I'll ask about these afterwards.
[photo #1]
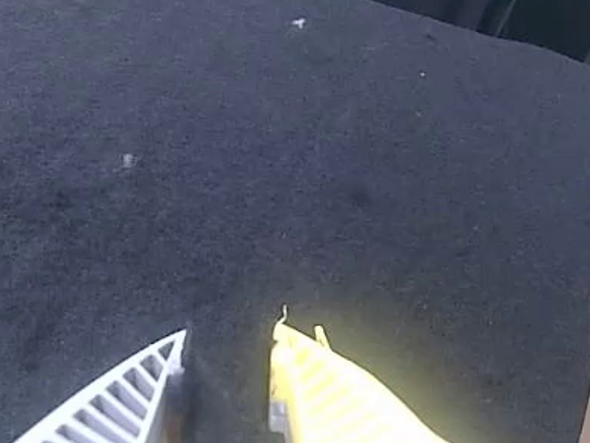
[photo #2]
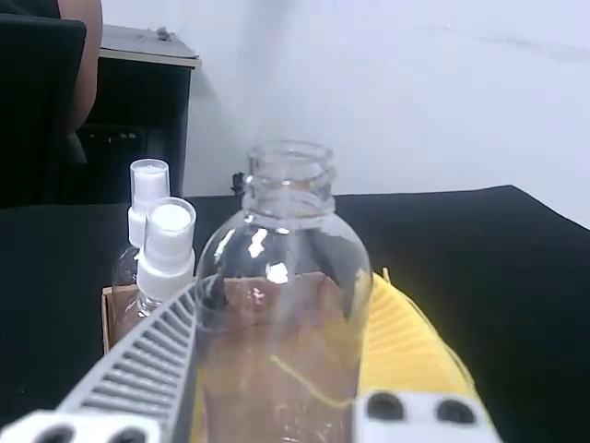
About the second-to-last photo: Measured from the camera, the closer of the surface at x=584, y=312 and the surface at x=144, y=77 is the surface at x=584, y=312.
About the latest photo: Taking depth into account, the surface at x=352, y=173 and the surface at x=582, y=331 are 29.1in apart.
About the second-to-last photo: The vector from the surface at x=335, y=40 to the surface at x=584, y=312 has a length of 7.9in.
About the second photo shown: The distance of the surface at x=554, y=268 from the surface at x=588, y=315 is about 3.8in.
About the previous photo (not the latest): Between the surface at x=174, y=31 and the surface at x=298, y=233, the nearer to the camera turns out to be the surface at x=298, y=233.
